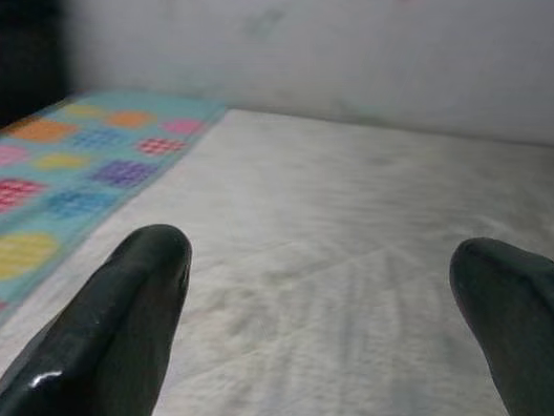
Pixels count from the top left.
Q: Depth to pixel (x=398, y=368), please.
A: around 0.559 m
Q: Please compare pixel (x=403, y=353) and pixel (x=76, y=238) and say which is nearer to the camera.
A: pixel (x=403, y=353)
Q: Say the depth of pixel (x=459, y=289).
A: around 0.101 m
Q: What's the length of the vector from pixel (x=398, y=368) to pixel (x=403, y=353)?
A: around 0.029 m
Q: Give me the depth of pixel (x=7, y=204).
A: around 0.871 m
